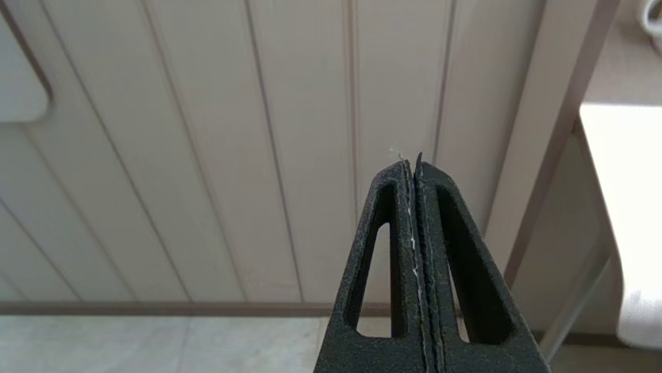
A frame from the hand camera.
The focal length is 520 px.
Prompt: Can you tell how far the spot at (79, 308) is from the camera (centimeters)? Number only.
Response: 112.3

Prompt: How far off is the spot at (79, 308) from the spot at (18, 359) (centimeters)? Number only.
Response: 14.7

Prompt: Tell me which of the spot at (115, 169) and the spot at (18, 359) is more distant from the lens.
Response: spot at (18, 359)

Prompt: Where along the depth axis is the spot at (570, 67), counting from the camera (centimeters)? Number only.
Response: 44.6

Prompt: Say which is more distant from the camera: the spot at (113, 160) or the spot at (202, 334).
Response: spot at (202, 334)

